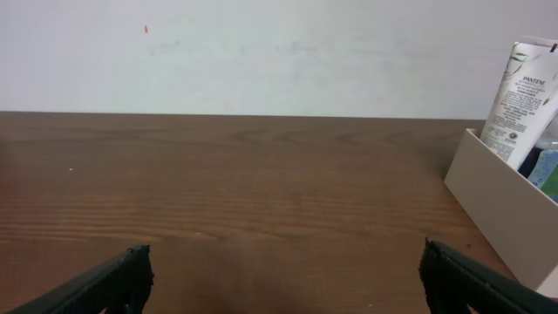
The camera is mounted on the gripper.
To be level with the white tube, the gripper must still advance 239 mm.
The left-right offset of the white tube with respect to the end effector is 274 mm to the right.
